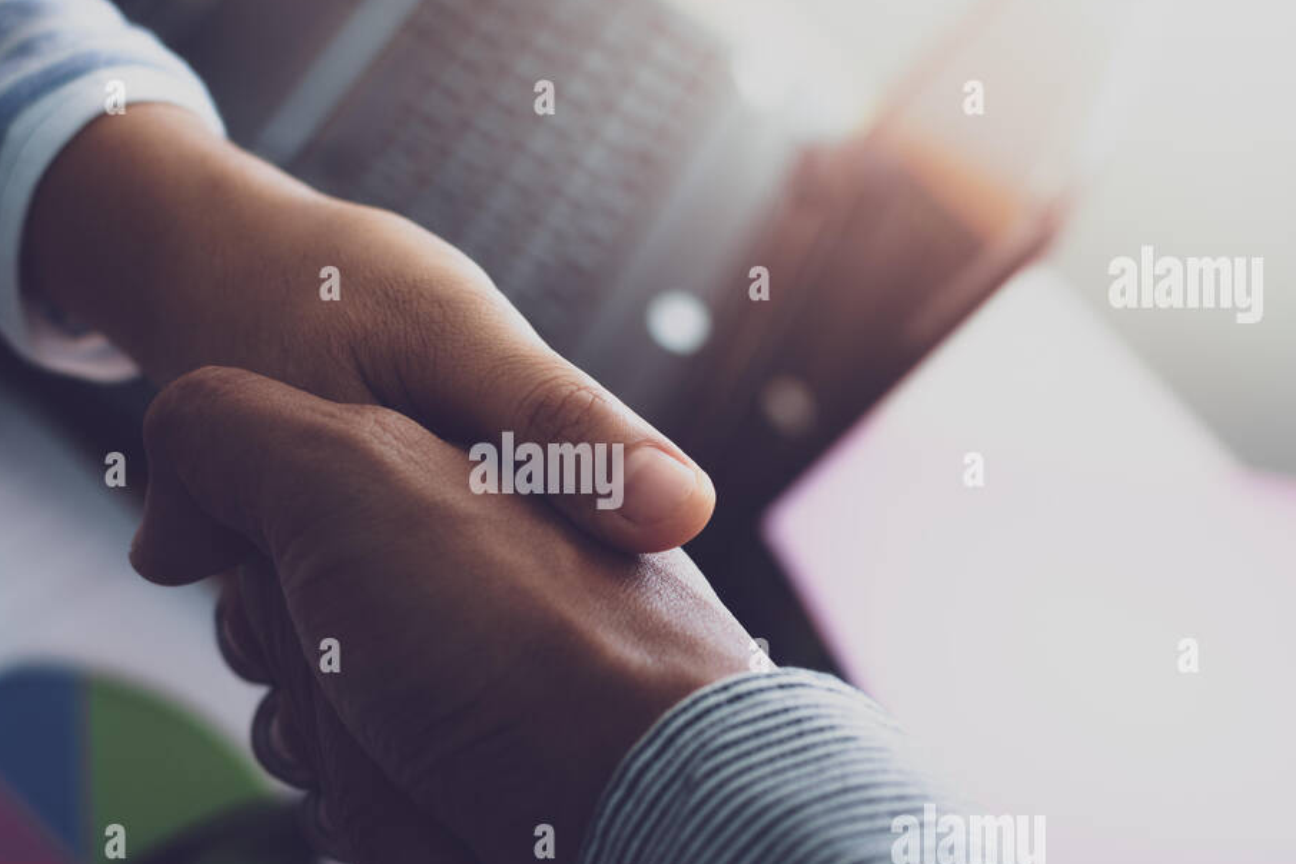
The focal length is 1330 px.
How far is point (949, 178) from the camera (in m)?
0.390
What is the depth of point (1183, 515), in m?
0.499
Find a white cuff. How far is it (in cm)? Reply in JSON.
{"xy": [20, 188], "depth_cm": 35.4}
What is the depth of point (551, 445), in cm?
29.8
